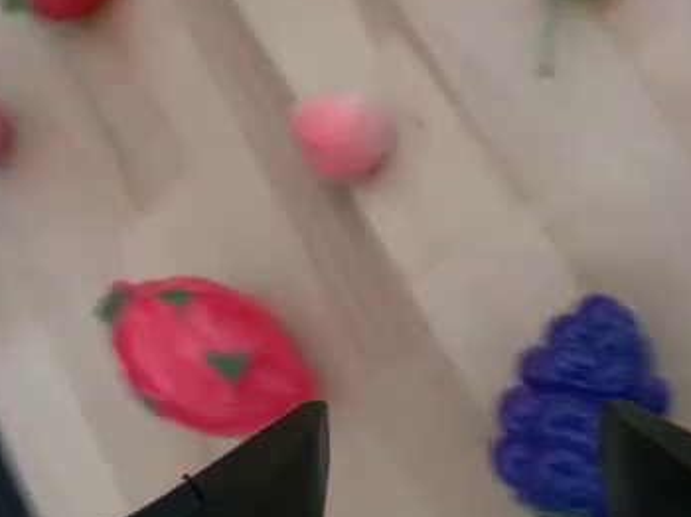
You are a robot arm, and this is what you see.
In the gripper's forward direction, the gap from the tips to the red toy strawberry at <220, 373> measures 7.3 centimeters.
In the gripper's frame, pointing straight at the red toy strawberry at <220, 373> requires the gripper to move down.
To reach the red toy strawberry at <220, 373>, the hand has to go left.
